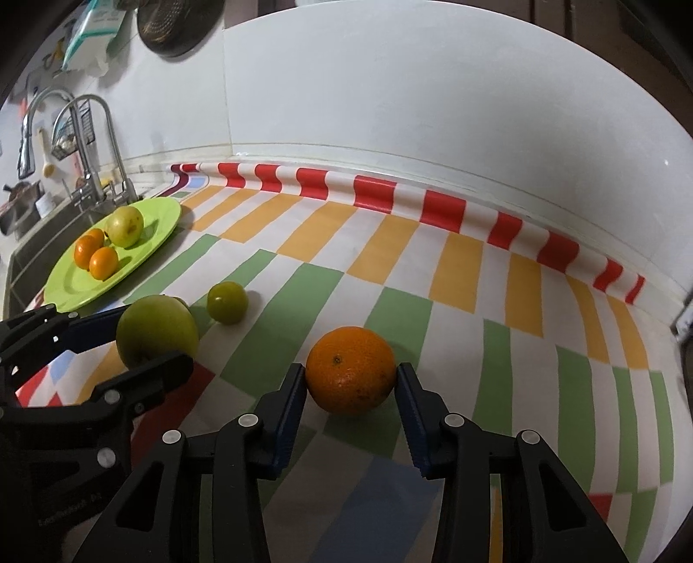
The true width of the big orange at (350, 366) is 3.8 cm.
In this image, the depth of the striped cloth is roughly 16.4 cm.
The striped cloth at (518, 343) and the big orange at (350, 366) are 13.6 cm apart.
